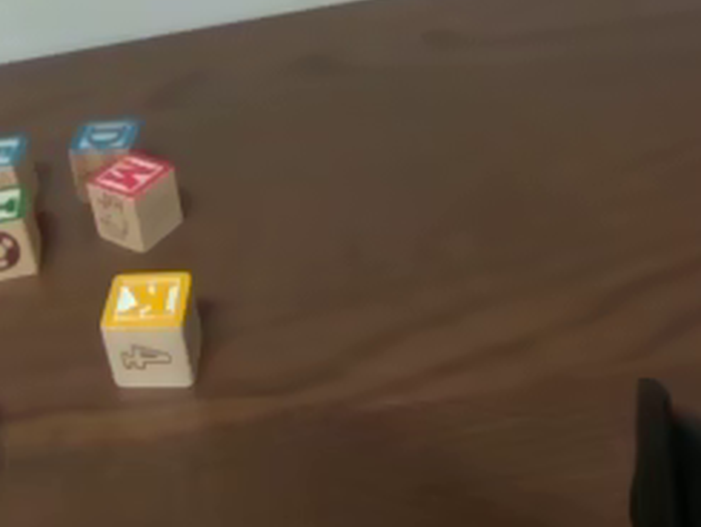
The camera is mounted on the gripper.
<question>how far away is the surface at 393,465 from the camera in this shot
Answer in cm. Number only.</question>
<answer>31.5</answer>
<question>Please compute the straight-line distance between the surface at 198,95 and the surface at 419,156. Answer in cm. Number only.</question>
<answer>14.2</answer>
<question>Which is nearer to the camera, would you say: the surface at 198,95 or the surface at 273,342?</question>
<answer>surface at 273,342</answer>
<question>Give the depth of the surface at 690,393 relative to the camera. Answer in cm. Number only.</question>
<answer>33.8</answer>
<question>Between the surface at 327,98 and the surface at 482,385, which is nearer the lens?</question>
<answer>surface at 482,385</answer>
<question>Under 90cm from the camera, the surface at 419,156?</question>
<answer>yes</answer>
